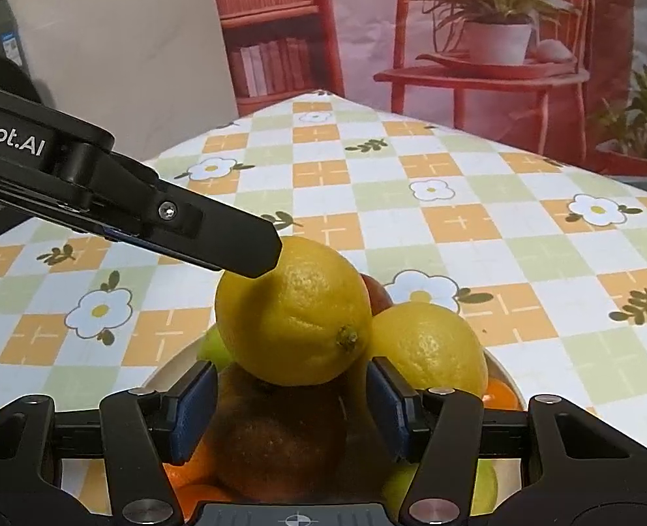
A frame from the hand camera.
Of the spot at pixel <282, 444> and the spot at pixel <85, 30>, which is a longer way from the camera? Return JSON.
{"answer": "spot at pixel <85, 30>"}

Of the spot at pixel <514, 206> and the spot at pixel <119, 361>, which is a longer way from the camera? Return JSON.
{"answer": "spot at pixel <514, 206>"}

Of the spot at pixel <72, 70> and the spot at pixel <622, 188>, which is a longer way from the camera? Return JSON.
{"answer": "spot at pixel <72, 70>"}

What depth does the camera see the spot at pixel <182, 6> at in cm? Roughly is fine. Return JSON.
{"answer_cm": 106}

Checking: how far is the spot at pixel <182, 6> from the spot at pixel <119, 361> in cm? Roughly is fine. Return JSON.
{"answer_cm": 107}

